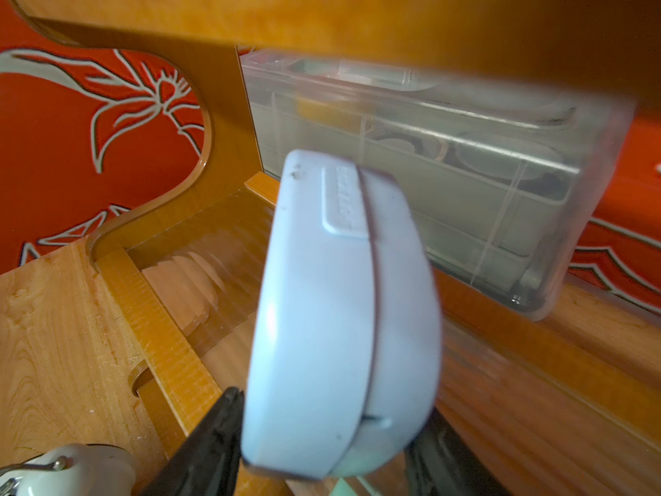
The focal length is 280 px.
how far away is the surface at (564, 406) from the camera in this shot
roughly 12.3cm
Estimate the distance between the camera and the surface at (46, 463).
roughly 16.2cm
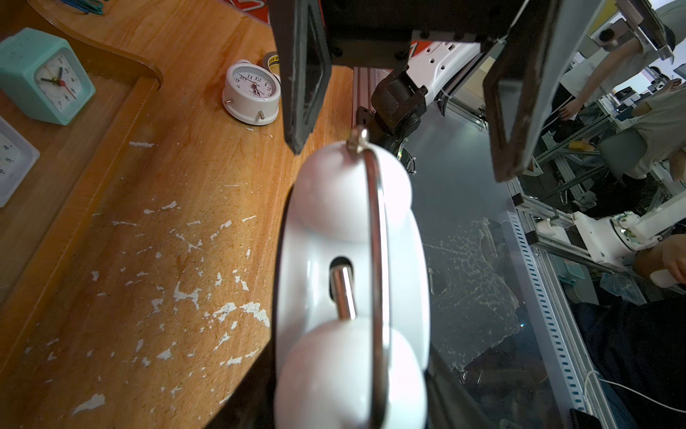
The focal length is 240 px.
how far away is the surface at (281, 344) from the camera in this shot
roughly 6.3cm
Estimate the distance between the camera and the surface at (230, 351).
roughly 25.2cm
